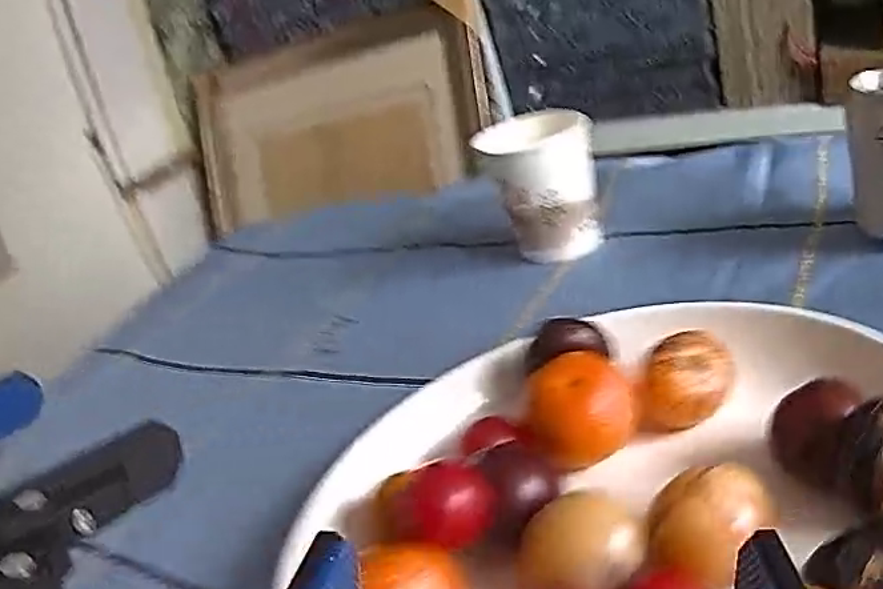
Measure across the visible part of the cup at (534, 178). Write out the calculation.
Physical size ≈ 10.0 cm
Opposite edges: (529, 113), (542, 261)
Size in the image = √((542 - 529)² + (261 - 113)²) = 149 px
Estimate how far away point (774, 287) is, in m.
0.431
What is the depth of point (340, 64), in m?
1.372
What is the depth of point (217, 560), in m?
0.352
